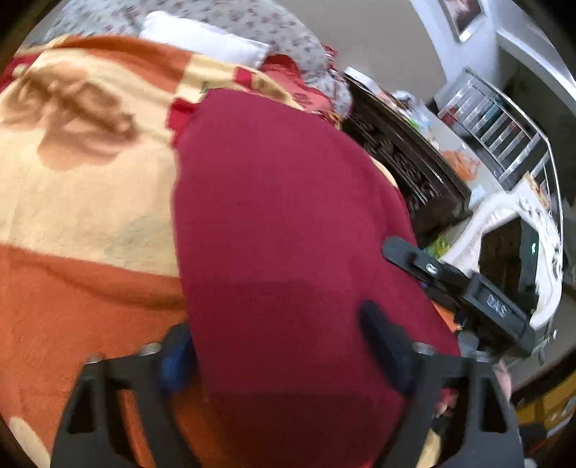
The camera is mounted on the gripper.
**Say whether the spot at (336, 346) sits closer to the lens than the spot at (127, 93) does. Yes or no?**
Yes

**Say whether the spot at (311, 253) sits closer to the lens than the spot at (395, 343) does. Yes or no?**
No

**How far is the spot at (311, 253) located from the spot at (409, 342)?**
distance from the spot at (311, 253) to the spot at (409, 342) is roughly 5.6 cm

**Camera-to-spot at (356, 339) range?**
The picture puts the spot at (356, 339) at a depth of 8.7 cm.

